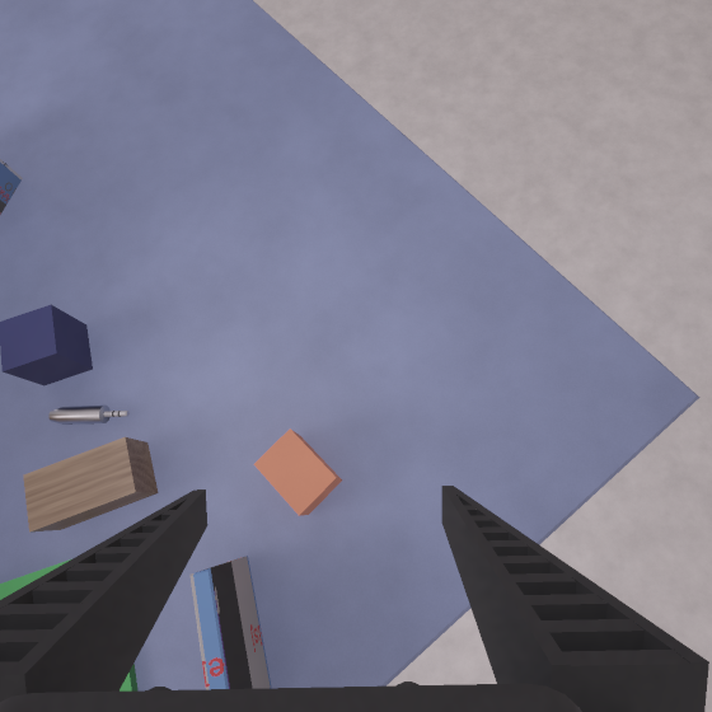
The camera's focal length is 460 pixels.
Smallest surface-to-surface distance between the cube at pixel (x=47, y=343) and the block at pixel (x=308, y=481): 5 inches
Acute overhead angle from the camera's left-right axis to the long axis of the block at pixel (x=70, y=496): 20°
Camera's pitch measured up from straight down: 19°
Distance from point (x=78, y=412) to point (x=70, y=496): 2 inches
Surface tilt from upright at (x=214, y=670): 90°
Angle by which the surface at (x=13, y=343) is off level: 0°
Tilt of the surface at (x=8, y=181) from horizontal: 90°
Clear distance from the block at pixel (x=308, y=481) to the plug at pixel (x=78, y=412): 3 inches
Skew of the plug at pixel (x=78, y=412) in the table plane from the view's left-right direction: 1°
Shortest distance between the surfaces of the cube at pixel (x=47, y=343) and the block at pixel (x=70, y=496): 2 inches
